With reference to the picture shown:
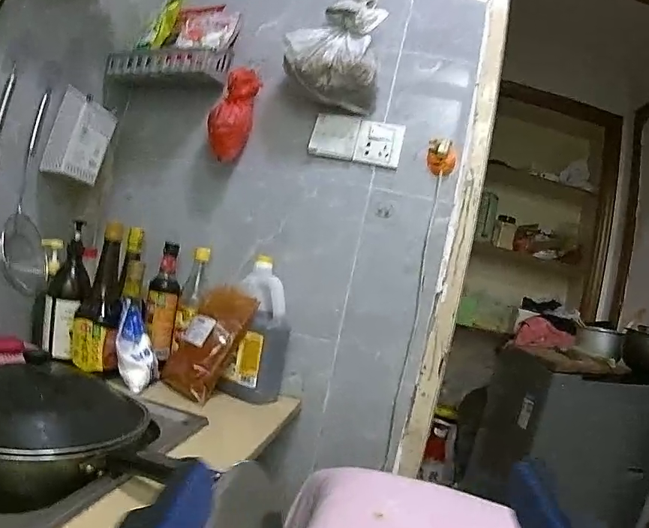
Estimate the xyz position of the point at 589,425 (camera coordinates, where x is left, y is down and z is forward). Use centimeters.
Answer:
(-73.7, 42.6, 107.0)

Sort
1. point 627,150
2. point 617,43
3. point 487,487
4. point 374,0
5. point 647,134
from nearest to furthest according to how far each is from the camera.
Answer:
point 374,0
point 487,487
point 617,43
point 647,134
point 627,150

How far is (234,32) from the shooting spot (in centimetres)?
88.4

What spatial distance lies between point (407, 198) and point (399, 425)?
425mm

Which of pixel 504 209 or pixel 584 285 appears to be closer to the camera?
pixel 584 285

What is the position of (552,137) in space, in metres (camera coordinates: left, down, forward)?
(-1.123, -0.682, 2.071)

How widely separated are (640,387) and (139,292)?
4.297 feet

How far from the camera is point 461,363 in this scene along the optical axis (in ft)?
6.713

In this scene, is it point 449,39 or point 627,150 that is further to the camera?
point 627,150

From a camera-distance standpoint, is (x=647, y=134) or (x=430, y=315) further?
(x=647, y=134)

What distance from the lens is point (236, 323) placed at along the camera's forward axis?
75.6cm

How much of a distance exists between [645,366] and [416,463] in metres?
0.868

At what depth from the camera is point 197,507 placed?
3.57 inches

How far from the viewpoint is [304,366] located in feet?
2.793

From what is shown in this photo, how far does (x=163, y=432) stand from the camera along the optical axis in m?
0.552

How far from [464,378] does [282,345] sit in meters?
1.475

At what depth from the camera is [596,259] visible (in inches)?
73.48

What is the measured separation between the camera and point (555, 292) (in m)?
2.013

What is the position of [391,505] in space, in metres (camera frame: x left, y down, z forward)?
(-0.070, 0.258, 0.443)

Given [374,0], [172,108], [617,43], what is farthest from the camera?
[617,43]

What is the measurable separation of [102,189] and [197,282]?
1.053 ft

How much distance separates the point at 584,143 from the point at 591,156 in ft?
0.284

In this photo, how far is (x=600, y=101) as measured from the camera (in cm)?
189.5
